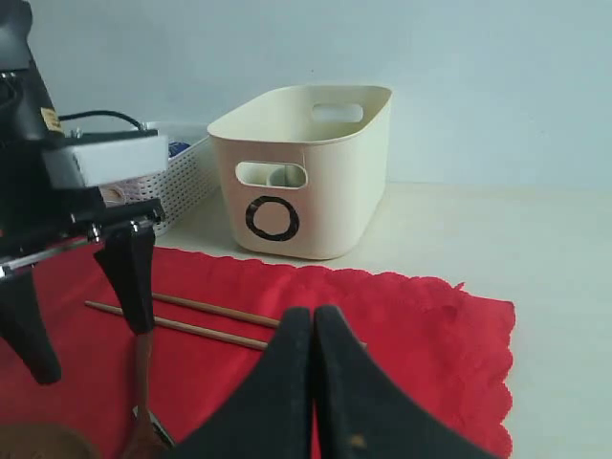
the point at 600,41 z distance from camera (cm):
51.7
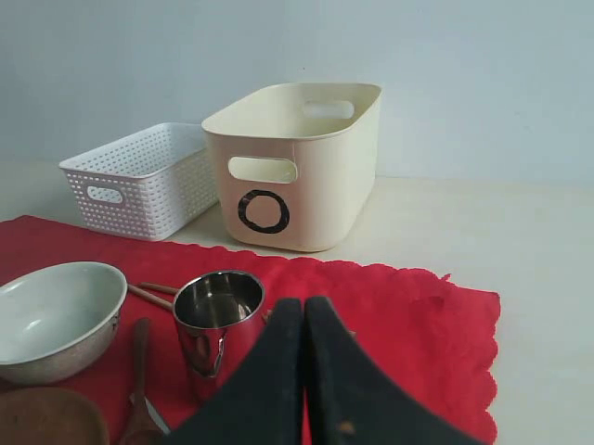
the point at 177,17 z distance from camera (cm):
72.7
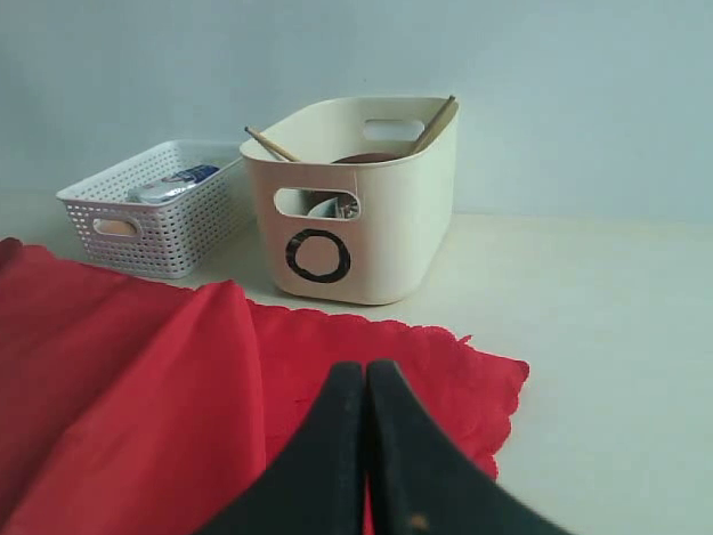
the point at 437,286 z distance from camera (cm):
52.6
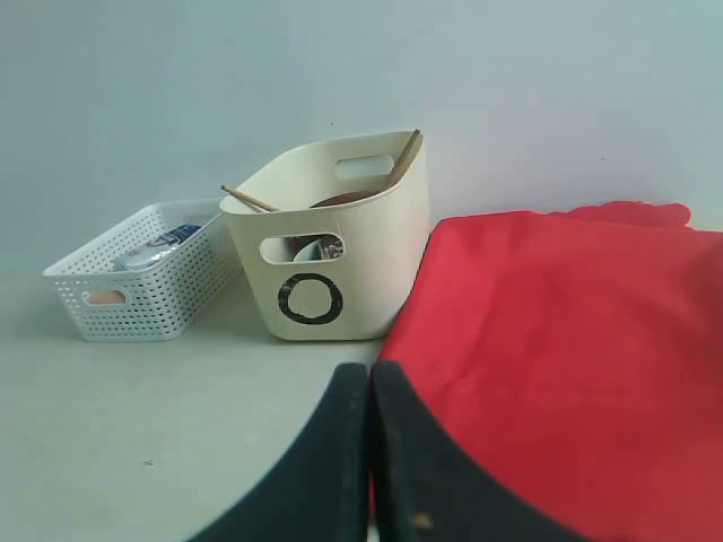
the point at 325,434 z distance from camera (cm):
8.6
